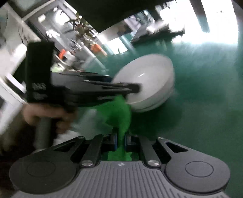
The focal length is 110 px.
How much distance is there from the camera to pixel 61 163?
0.050m

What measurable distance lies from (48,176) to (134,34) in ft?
1.909

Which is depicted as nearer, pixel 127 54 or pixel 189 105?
pixel 189 105

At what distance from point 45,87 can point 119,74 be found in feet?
0.474

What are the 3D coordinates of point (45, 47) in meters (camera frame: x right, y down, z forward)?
(-0.073, -0.055, 0.083)

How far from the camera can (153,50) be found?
296 millimetres

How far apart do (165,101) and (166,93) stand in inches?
1.80

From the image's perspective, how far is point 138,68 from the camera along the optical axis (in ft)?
0.702

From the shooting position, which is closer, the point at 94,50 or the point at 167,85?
the point at 167,85

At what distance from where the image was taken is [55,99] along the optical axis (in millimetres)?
119

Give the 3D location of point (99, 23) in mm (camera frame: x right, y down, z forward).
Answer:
(-93, -356, 407)

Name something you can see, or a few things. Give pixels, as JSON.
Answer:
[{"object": "bright green cloth", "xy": [120, 113]}]

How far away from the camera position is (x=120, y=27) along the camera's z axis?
64.00 inches

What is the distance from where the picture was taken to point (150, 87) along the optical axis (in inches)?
7.52

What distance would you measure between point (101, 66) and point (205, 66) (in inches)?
14.96

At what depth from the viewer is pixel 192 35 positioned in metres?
0.233

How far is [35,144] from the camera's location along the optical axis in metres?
0.146

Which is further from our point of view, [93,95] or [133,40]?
[133,40]
